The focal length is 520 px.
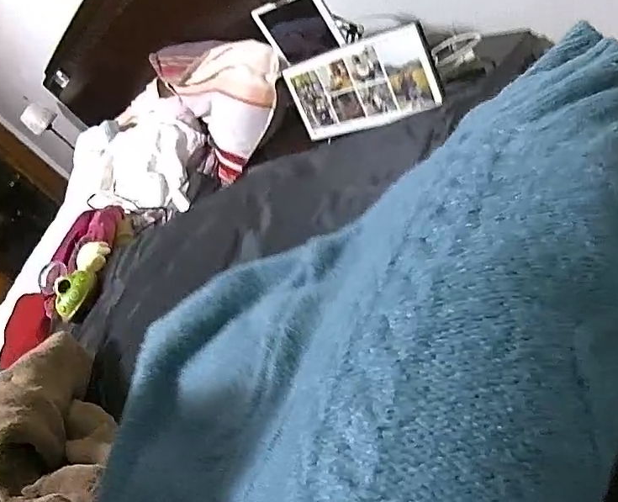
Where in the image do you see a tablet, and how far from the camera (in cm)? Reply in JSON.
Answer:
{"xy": [299, 22], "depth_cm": 88.9}

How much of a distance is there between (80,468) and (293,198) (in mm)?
240

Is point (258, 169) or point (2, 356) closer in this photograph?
point (258, 169)

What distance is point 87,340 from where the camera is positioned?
49.1 centimetres

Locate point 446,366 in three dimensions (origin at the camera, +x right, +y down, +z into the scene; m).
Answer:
(0.023, 0.019, 0.081)

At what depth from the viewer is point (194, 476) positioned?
0.591 feet

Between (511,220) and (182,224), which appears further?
(182,224)

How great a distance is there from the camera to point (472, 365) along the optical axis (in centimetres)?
8.0

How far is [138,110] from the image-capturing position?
1638 millimetres

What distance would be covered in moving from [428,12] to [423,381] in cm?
98.5

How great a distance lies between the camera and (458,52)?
0.791 meters

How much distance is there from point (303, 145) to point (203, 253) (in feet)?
1.813

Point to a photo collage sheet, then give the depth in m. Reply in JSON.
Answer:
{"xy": [363, 81], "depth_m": 0.777}

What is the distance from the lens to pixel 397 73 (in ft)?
2.391

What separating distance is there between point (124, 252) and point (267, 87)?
1.847 ft

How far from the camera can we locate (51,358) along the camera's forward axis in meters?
0.381

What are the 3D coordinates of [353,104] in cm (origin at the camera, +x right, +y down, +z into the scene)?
(6.3, -24.0, 81.5)

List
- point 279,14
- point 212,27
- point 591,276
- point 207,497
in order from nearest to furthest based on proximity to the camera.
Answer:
point 591,276 < point 207,497 < point 279,14 < point 212,27

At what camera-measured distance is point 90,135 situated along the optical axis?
1.698 m
